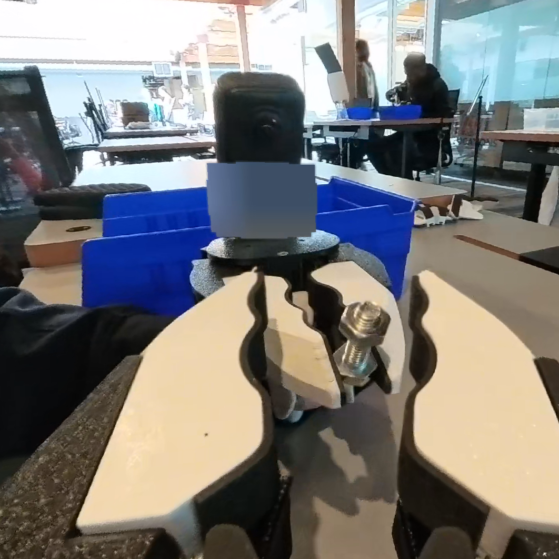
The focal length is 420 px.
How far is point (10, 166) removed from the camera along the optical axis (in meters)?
1.378

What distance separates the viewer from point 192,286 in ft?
0.650

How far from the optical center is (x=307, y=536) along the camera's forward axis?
0.188m

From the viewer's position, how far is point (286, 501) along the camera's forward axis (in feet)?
0.680

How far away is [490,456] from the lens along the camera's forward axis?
6.3 centimetres

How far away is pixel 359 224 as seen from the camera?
0.373 meters

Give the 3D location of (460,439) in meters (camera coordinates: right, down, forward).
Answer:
(0.031, 0.028, 0.067)

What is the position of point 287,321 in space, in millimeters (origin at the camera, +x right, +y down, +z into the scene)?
(4, 17, 157)

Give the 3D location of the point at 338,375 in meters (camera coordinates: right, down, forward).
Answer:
(0.020, 0.032, 0.134)

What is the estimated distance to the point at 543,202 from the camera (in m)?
2.389

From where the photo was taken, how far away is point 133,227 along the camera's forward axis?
0.529 metres

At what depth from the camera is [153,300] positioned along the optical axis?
358mm
